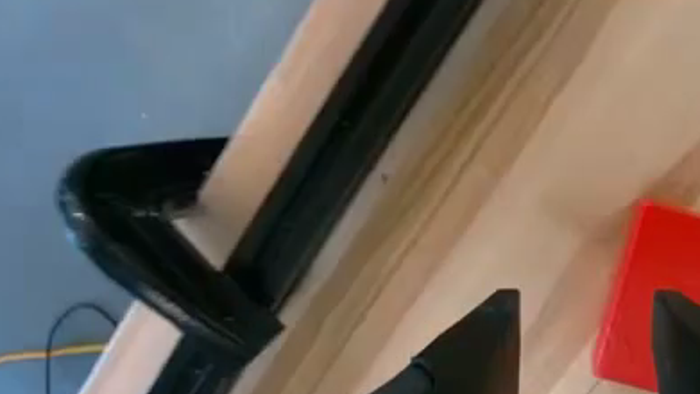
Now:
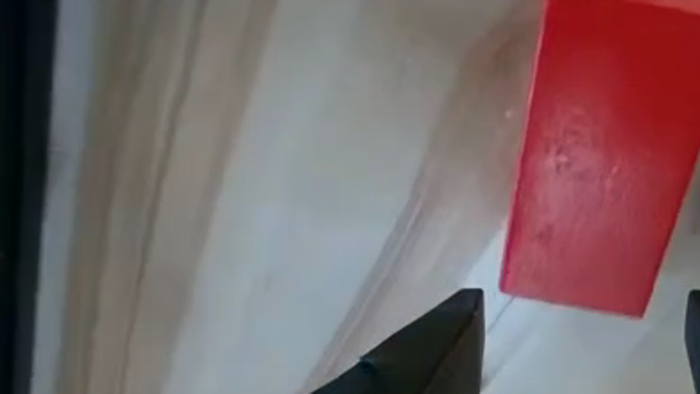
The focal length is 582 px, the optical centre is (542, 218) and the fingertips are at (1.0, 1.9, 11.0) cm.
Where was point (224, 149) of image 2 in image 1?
[425, 281]
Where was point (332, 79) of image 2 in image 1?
[508, 243]
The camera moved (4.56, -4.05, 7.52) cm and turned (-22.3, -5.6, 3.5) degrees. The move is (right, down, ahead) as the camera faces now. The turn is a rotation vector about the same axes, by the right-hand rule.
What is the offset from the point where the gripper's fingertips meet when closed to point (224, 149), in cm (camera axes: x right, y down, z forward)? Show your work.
Same point in image 1: (425, 281)
Lens distortion: small
With the camera's turn undone = (425, 281) rotated by (22.3, 5.6, -3.5) degrees = (478, 56)
Shift in x = 478 - 224 = 254 px
Pixels from centre = 478 - 542 = -64 px
Depth = (focal length * move right - pixels from centre * move ahead) / shift = (582 * 4.56 - (-64) * 7.52) / 254 = (2653.92 - (-481.28)) / 254 = 3135.2 / 254 = 12.3 cm
Right of the camera = (x - centre x) * depth / focal length = (224 - 542) * 12.3 / 582 = -6.7 cm
Down from the camera = (y - centre y) * depth / focal length = (149 - 218) * 12.3 / 582 = -1.5 cm
From the fingertips = (right, down, depth) - fingertips = (-6.7, -1.5, 12.3) - (1.0, 1.9, 11.0) = (-7.7, -3.4, 1.3) cm
Between the fingers? no
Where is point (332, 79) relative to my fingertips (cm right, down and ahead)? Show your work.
Same point in image 1: (508, 243)
Lens distortion: small
With the camera's turn undone = (508, 243) rotated by (22.3, 5.6, -3.5) degrees = (560, 8)
Shift in x = 560 - 332 = 228 px
Pixels from centre = 560 - 542 = 18 px
Depth = (focal length * move right - pixels from centre * move ahead) / shift = (582 * 4.56 - 18 * 7.52) / 228 = (2653.92 - 135.36) / 228 = 2518.56 / 228 = 11.0 cm
Right of the camera = (x - centre x) * depth / focal length = (332 - 542) * 11.0 / 582 = -4.0 cm
Down from the camera = (y - centre y) * depth / focal length = (79 - 218) * 11.0 / 582 = -2.6 cm
From the fingertips = (right, down, depth) - fingertips = (-4.0, -2.6, 11.0) - (1.0, 1.9, 11.0) = (-5.0, -4.5, 0.0) cm
Between the fingers? no
